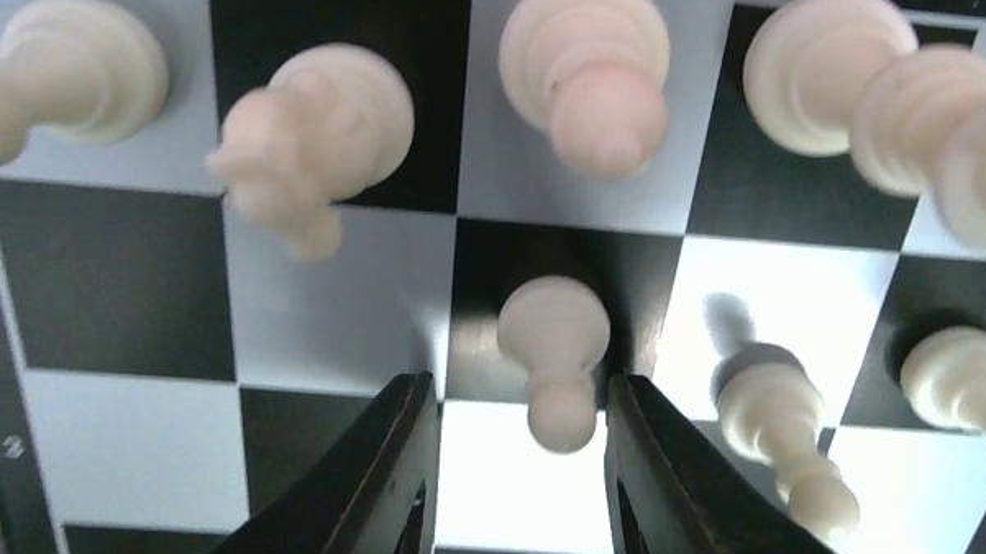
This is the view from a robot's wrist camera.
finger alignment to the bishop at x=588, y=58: right by 0.5 centimetres / up by 5.8 centimetres
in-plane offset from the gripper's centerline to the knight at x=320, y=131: left by 2.0 centimetres / up by 4.9 centimetres
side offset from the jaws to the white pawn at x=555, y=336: right by 0.4 centimetres
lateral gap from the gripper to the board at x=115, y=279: left by 5.8 centimetres
